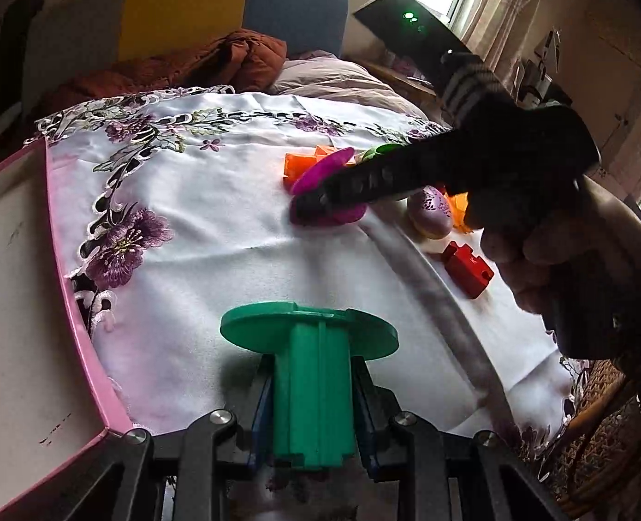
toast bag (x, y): can't see any toast bag
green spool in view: YES
